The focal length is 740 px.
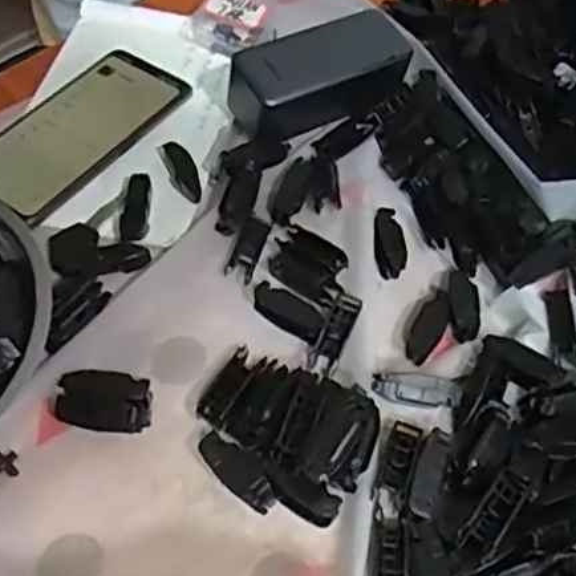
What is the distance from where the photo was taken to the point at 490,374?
1.347ft

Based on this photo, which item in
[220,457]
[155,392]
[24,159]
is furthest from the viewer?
[24,159]

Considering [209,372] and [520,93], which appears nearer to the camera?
[209,372]

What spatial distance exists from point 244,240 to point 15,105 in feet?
0.681

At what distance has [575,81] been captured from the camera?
53.4cm

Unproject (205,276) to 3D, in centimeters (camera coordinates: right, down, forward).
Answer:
(-5.2, -0.7, 46.6)

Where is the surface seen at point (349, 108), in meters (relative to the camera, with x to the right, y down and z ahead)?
(0.046, -0.133, 0.544)

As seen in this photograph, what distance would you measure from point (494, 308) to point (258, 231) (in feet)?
0.515

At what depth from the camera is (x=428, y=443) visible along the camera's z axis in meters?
0.394

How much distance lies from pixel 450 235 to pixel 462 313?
6.5 cm

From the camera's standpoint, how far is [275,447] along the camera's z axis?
38.3cm

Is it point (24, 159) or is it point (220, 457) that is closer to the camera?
point (220, 457)

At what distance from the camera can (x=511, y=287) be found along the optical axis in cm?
44.3

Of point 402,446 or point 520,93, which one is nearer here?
point 402,446

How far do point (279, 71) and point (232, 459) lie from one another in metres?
0.266

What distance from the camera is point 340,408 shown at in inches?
14.95

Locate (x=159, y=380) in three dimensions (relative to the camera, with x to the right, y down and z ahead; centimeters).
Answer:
(-7.4, 5.3, 43.2)

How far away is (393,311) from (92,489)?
203 mm

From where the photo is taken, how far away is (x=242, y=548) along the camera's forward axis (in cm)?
38.0

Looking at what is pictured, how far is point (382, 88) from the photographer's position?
1.789 ft

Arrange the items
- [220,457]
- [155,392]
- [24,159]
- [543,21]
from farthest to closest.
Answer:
[543,21]
[24,159]
[155,392]
[220,457]

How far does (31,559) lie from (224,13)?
0.402 meters

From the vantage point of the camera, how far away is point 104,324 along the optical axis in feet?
1.453
